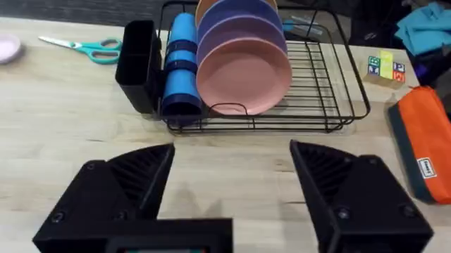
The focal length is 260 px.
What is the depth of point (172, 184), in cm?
47.6
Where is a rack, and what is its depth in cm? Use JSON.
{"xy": [317, 108], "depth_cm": 58.2}
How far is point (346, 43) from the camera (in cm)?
56.4
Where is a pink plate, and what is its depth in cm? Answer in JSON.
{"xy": [243, 77], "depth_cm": 48.5}
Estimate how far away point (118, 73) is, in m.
0.436
